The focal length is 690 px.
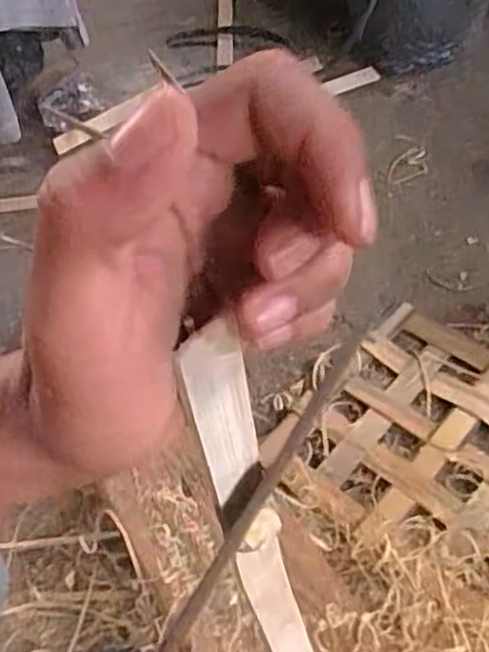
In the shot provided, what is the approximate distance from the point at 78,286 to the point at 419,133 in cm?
82.1

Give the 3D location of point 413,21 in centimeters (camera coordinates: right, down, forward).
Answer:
(22.1, -39.7, 88.6)

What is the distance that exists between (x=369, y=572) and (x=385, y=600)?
0.084 ft

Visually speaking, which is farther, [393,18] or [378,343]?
[393,18]

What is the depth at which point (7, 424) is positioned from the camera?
0.178 meters

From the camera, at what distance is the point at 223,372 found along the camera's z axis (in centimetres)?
20.4

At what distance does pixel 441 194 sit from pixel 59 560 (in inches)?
21.83

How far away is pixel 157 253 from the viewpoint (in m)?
0.161

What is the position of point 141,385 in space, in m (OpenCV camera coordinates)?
(-0.024, 0.014, 0.160)

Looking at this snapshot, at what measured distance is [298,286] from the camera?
0.556 ft

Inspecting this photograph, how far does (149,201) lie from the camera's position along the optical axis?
0.430ft

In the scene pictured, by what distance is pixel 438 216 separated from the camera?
773mm

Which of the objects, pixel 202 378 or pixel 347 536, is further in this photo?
pixel 347 536

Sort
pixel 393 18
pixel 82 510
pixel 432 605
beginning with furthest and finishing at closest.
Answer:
1. pixel 393 18
2. pixel 82 510
3. pixel 432 605

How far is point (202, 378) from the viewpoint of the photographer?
0.196 metres

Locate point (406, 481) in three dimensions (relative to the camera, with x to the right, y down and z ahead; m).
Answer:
(0.131, 0.125, 0.572)

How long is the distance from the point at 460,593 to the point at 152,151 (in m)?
0.468

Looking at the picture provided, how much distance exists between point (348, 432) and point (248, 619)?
19.2 cm

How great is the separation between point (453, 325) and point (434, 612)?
278 millimetres

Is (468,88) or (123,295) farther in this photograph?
(468,88)

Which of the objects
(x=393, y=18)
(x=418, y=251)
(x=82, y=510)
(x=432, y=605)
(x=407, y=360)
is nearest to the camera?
(x=432, y=605)

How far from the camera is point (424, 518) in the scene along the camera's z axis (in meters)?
0.546

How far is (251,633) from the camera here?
0.466 m
